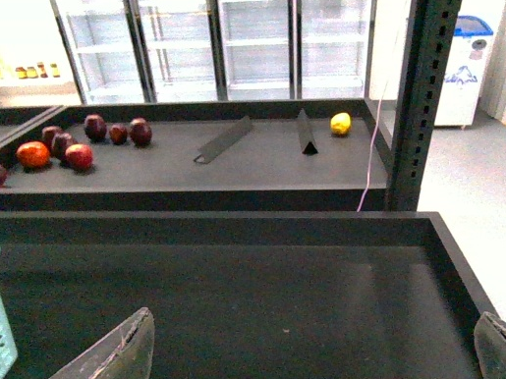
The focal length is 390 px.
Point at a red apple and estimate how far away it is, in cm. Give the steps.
Pixel: (80, 156)
Opposite edges: (79, 143), (79, 170)
Apparent span = 170 − 143 = 27 px
True span ≈ 7.9 cm
Depth = focal length × true span ÷ apparent span = 390 × 7.9 ÷ 27 = 114.1 cm
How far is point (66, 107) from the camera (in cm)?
147.9
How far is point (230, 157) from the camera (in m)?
1.206
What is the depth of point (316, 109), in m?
1.469
